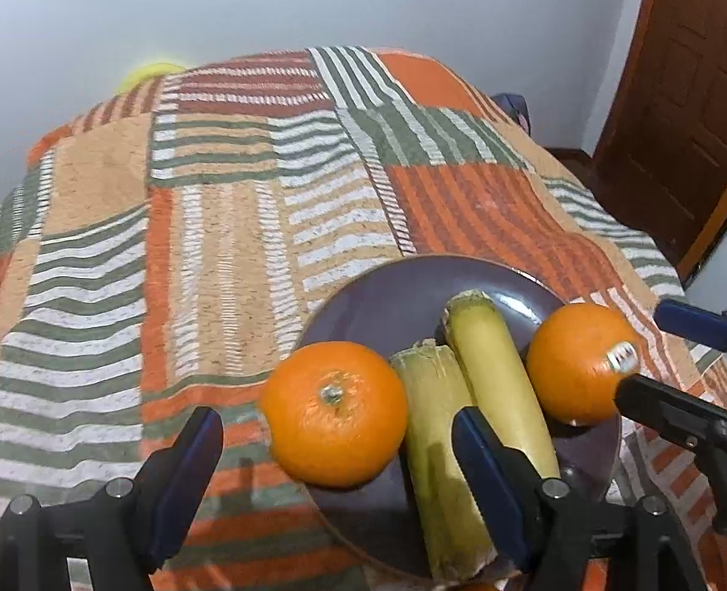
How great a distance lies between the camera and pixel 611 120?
1557 millimetres

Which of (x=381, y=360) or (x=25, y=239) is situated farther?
(x=25, y=239)

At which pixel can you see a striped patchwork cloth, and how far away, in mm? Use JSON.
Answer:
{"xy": [216, 226], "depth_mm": 276}

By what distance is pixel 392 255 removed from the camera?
267 millimetres

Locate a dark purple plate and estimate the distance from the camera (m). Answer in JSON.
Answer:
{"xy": [387, 299], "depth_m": 0.221}

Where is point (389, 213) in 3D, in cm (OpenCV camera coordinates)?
(2.1, -6.5, 29.2)

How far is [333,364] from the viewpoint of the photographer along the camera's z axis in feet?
0.49

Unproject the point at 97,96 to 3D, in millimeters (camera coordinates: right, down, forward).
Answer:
(-785, -620, 801)

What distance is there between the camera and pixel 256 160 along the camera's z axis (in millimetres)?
328

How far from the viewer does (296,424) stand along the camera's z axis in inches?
5.34

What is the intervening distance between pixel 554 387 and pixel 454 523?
0.08 m

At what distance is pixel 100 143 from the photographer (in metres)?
0.29

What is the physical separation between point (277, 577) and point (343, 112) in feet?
1.38

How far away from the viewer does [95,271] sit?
0.24 m

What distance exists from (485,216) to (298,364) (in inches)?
9.18

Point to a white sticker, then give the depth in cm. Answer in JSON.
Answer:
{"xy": [623, 358], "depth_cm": 14.9}

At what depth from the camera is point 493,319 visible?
0.646ft

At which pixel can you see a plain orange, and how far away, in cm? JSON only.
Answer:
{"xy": [335, 412], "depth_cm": 13.8}

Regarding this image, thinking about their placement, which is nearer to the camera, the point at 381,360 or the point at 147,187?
the point at 381,360

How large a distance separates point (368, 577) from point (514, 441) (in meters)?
0.09

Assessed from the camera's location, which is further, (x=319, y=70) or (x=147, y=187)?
(x=319, y=70)
